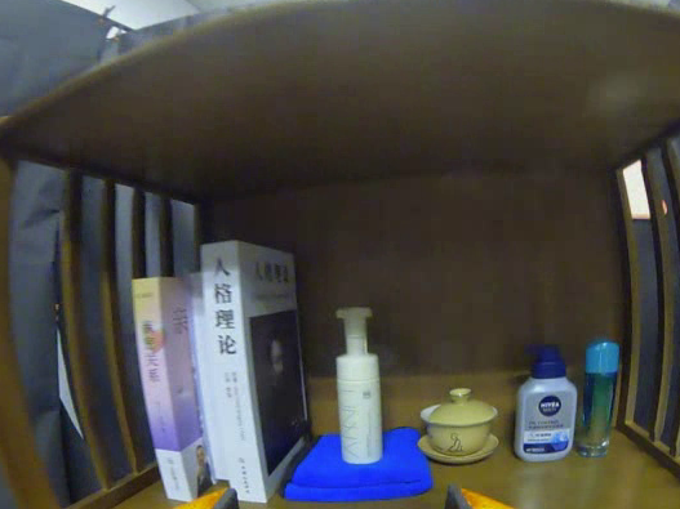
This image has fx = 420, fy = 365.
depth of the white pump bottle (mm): 386
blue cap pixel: x=547, y=362
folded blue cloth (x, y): x=358, y=470
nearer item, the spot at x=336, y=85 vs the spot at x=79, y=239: spot at x=336, y=85
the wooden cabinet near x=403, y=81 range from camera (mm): 280
